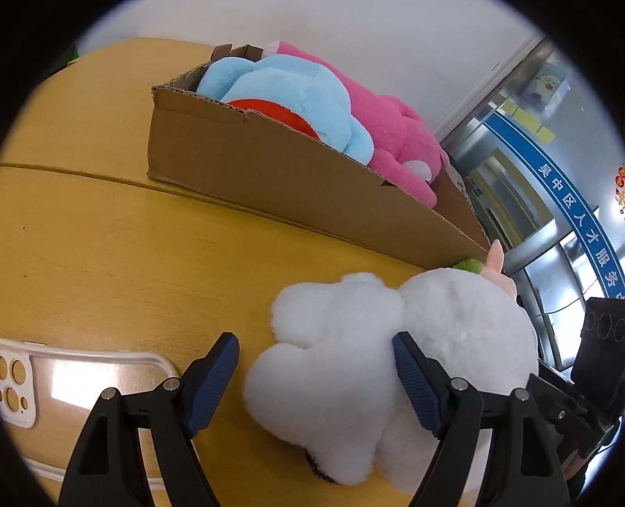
Operator: For this image, determine the depth of the cardboard box at x=312, y=183. Answer in cm. No need to be exact.
Robot: 17 centimetres.
